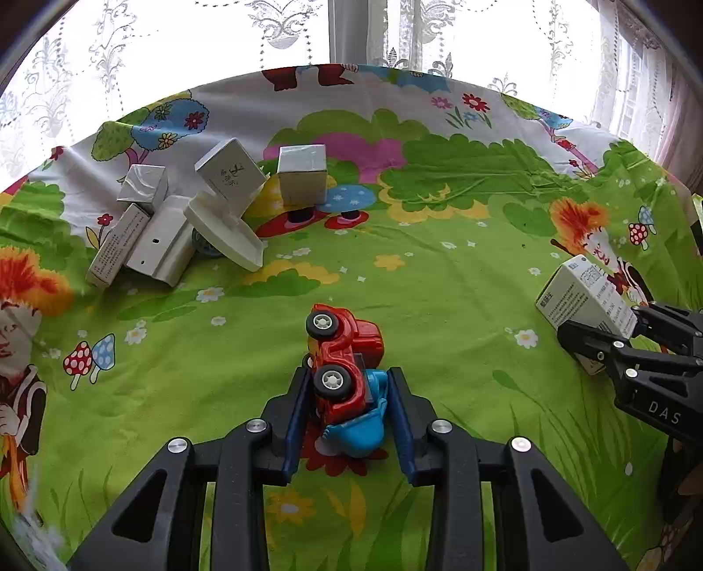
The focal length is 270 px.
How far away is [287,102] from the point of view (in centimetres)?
23.6

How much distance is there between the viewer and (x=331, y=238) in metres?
0.20

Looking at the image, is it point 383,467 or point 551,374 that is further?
point 551,374

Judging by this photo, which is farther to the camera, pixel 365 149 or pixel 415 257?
pixel 365 149

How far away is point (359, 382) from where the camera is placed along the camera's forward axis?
94 mm

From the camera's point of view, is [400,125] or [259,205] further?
[400,125]

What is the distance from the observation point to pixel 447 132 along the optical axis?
26.6 centimetres

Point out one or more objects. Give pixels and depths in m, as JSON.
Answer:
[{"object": "soft cartoon bedsheet", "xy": [440, 281], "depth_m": 0.173}, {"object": "toy car", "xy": [343, 365], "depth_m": 0.098}]

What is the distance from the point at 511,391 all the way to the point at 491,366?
18 millimetres

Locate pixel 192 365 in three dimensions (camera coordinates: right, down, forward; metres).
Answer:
(-0.087, 0.035, 0.132)

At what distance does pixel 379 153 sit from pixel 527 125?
0.27 m

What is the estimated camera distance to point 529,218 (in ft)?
0.75

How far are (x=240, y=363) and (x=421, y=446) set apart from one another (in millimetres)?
101

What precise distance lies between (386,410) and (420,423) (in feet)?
0.08

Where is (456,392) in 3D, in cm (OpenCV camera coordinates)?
(5.5, 4.4, 12.2)

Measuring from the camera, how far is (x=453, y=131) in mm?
267

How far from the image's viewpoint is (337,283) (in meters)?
0.17

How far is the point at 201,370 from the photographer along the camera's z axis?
130 mm
